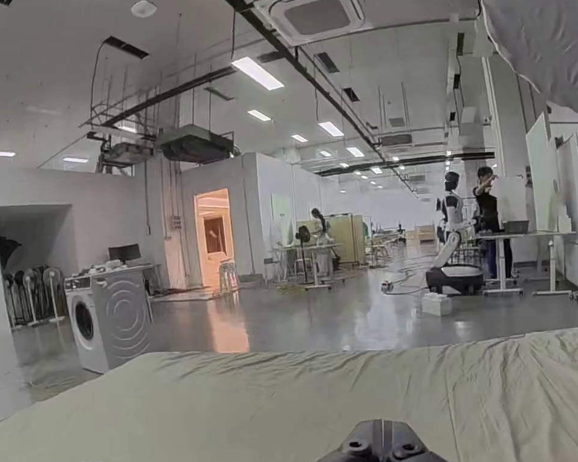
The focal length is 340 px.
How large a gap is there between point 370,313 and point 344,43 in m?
5.948

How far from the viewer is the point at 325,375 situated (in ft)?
3.171

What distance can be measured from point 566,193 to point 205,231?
7.348m

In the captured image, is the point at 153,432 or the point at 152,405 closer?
the point at 153,432

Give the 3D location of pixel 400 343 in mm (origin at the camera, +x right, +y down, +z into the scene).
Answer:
(866, 894, 2514)

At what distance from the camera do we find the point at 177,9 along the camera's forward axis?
530.2cm

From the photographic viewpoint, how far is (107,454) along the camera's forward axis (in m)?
0.639

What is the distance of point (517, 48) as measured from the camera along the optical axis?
0.969 m

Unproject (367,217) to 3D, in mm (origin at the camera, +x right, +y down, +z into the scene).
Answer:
(1756, -330, 7650)

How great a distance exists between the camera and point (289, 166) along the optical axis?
8496mm

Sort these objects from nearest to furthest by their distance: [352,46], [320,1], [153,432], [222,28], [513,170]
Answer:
1. [153,432]
2. [320,1]
3. [513,170]
4. [222,28]
5. [352,46]

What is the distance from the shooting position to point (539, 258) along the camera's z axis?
4.042 metres

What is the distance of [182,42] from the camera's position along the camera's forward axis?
6271 millimetres

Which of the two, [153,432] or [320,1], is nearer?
[153,432]

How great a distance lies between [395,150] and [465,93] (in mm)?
2125

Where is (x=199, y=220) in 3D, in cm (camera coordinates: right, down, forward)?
(-215.5, -29.0, 822.9)

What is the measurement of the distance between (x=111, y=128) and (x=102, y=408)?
7093 mm

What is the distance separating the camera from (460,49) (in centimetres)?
599.7

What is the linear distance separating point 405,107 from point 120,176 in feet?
23.082

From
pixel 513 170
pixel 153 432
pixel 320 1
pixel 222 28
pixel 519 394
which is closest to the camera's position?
pixel 519 394

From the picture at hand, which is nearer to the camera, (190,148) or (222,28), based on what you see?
(222,28)

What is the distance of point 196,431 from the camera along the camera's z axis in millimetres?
727

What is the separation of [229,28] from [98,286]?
5398 mm
